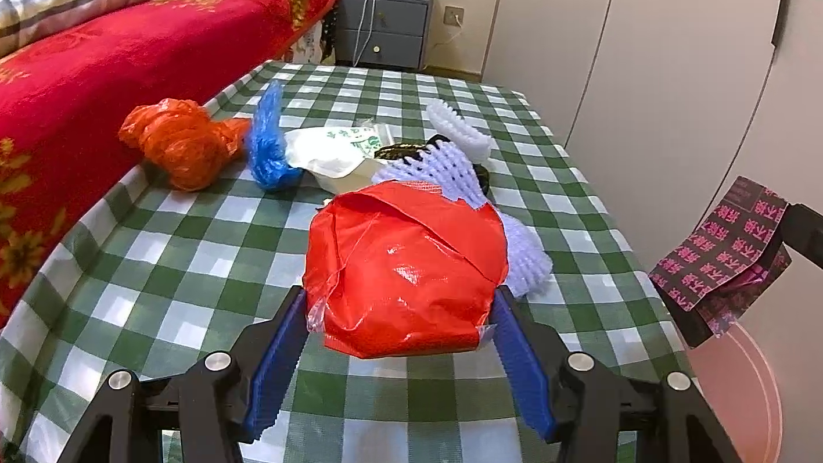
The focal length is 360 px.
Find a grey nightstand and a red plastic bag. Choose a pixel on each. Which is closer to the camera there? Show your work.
Grey nightstand: pixel (396, 43), depth: about 118.3 cm
Red plastic bag: pixel (406, 266), depth: about 11.2 cm
Depths: 11.2 < 118.3
Closer to the camera: red plastic bag
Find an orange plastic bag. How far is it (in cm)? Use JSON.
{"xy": [176, 135], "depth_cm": 24.2}
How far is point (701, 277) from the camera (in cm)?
11.8
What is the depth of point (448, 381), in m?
0.182
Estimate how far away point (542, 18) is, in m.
0.932
